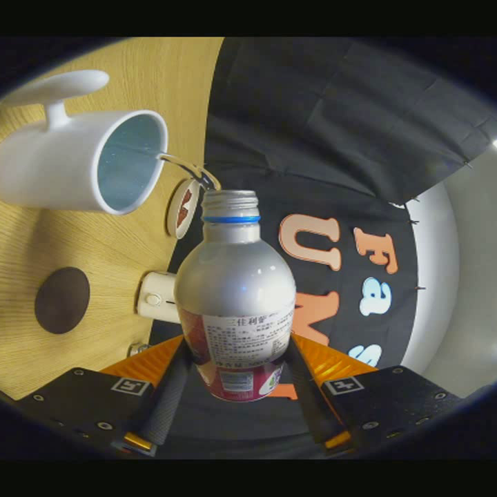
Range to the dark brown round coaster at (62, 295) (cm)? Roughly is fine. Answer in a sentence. The distance between the lens and the dark brown round coaster at (62, 295) is 20 cm.
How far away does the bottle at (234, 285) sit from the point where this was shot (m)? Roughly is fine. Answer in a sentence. Measured from the camera, the bottle at (234, 285) is 0.10 m away.
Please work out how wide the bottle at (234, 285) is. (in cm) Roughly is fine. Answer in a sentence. The bottle at (234, 285) has a width of 6 cm.
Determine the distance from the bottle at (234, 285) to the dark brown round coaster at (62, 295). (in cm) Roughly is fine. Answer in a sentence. The actual distance between the bottle at (234, 285) and the dark brown round coaster at (62, 295) is close to 22 cm.
